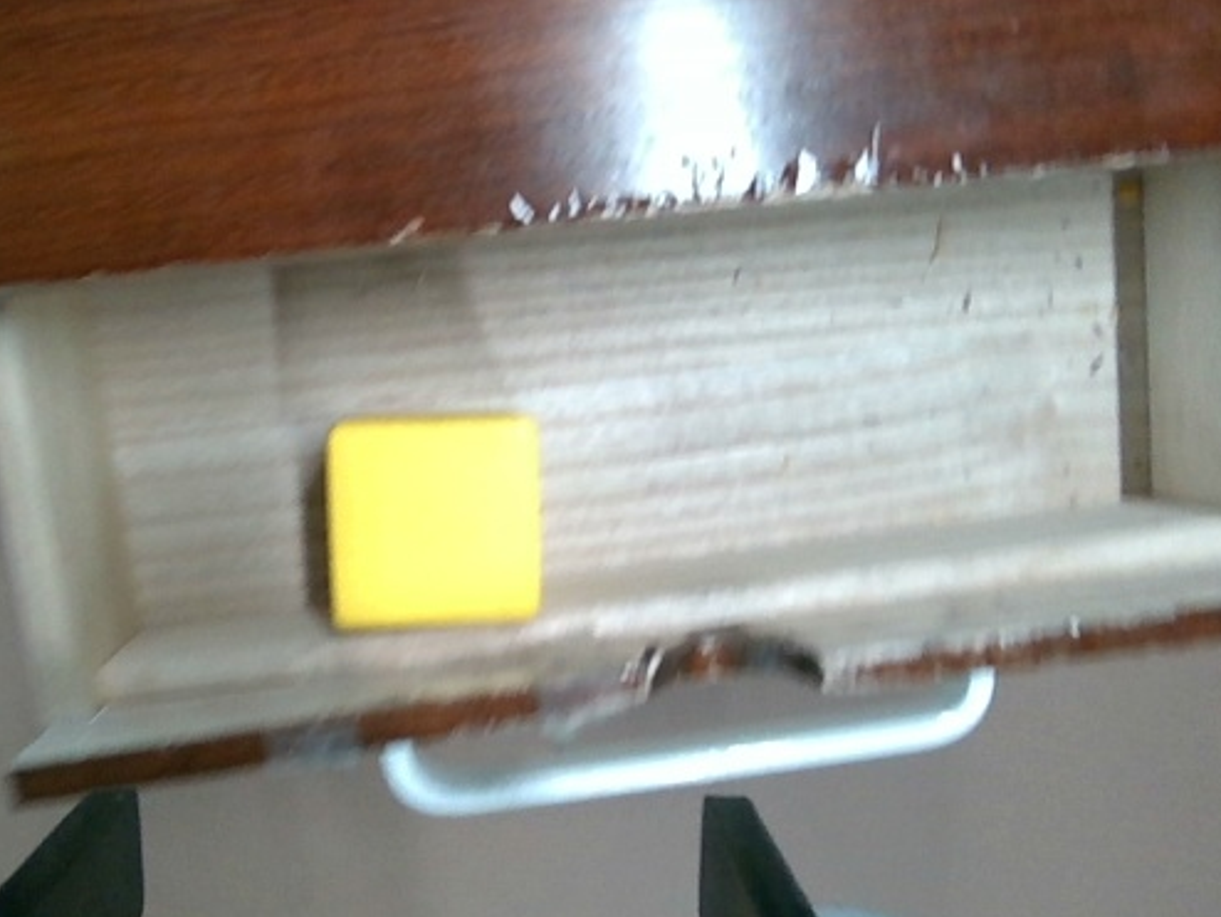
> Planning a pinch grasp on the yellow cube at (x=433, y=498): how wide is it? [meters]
0.049m
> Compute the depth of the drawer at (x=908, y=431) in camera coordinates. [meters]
0.279m
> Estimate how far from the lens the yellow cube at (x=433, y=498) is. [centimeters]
22.5cm
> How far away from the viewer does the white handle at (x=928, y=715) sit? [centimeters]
26.9cm
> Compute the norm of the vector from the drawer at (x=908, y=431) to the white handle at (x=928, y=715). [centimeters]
8.1cm
